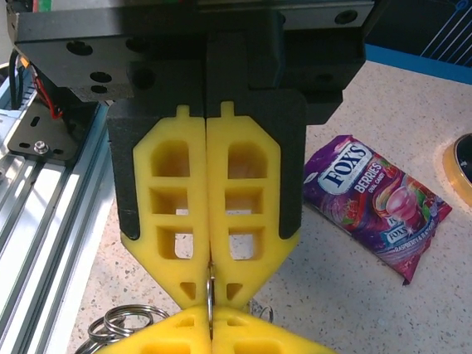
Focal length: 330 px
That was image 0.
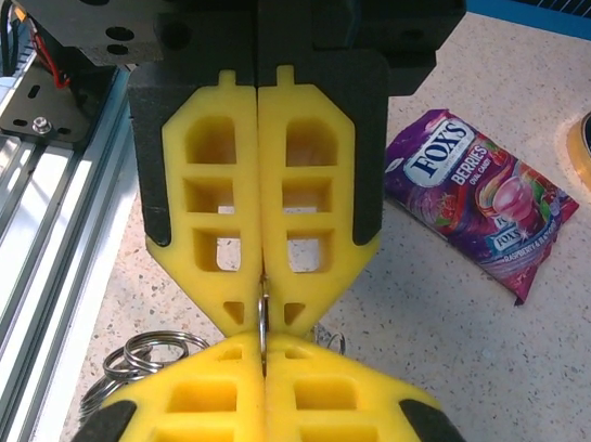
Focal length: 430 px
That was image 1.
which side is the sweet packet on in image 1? right
